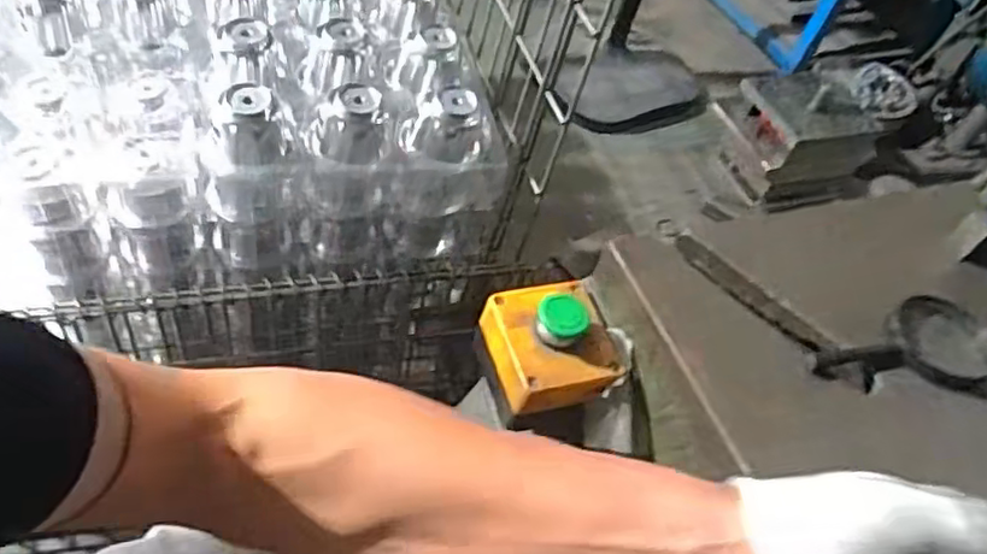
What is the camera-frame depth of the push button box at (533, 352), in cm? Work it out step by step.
Edge pixels: (488, 374), (619, 343)
Real size parallel to the image plane ~ 9.1 cm
Apparent size = sqrt((619 - 488)**2 + (374 - 343)**2) = 135 px
Focal length ~ 750 px
Depth = focal length * real size / apparent size = 750 * 9.1 / 135 = 50.6 cm
